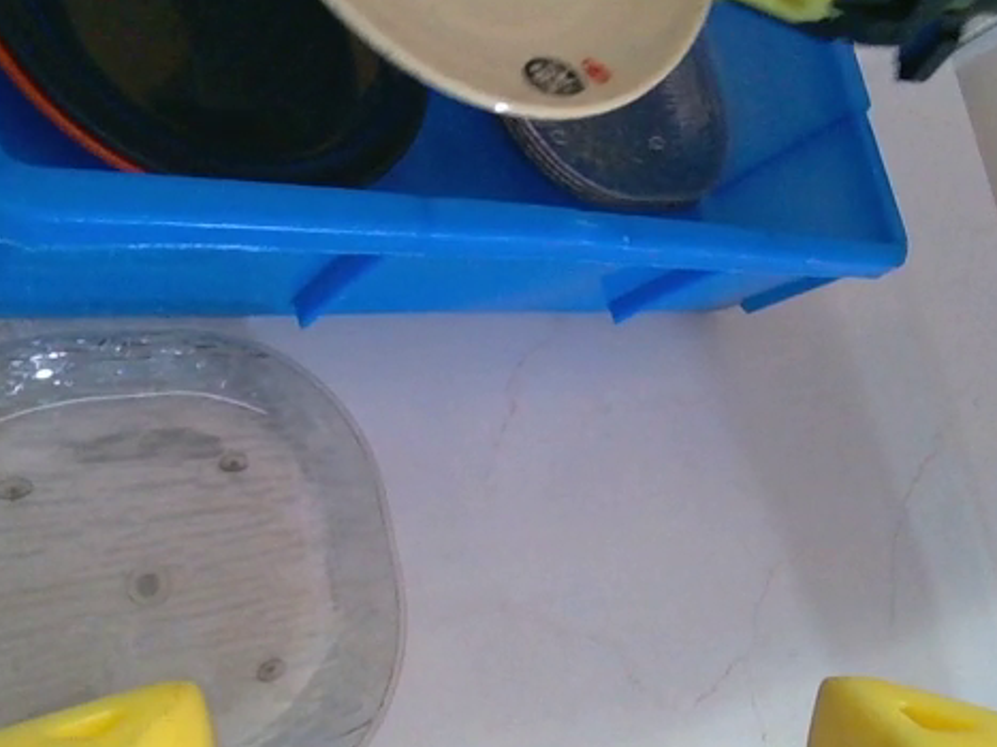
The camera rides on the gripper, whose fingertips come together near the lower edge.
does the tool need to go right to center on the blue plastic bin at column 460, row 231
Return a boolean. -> false
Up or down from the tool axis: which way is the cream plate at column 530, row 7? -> up
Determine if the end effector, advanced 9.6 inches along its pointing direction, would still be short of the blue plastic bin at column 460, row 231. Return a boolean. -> false
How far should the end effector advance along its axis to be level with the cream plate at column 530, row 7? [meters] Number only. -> 0.186
